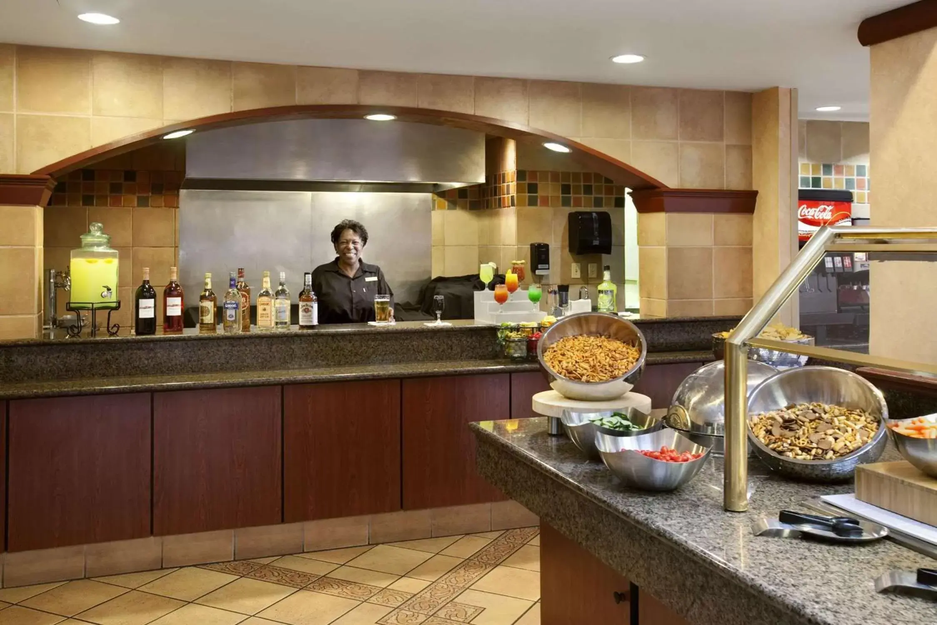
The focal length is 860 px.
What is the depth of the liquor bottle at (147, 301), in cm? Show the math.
Endpoints: (145, 267), (145, 335)
Physical span ≈ 35.2 cm
Apparent span = 335 - 267 = 68 px
Depth = focal length * physical span / apparent span = 860 * 35.2 / 68 = 445.2 cm
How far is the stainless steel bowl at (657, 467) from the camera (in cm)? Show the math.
Endpoints: (601, 459), (709, 450)
Physical span ≈ 26.5 cm
Apparent span = sqrt((709 - 601)^2 + (459 - 450)^2) = 108 px
Depth = focal length * physical span / apparent span = 860 * 26.5 / 108 = 211.0 cm
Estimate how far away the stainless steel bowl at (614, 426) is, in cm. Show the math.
Endpoints: (563, 428), (663, 426)
Physical span ≈ 29.1 cm
Apparent span = sqrt((663 - 563)^2 + (428 - 426)^2) = 100 px
Depth = focal length * physical span / apparent span = 860 * 29.1 / 100 = 250.3 cm
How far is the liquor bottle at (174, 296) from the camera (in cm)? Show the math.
Endpoints: (173, 266), (173, 334)
Physical span ≈ 35.5 cm
Apparent span = 334 - 266 = 68 px
Depth = focal length * physical span / apparent span = 860 * 35.5 / 68 = 449.0 cm
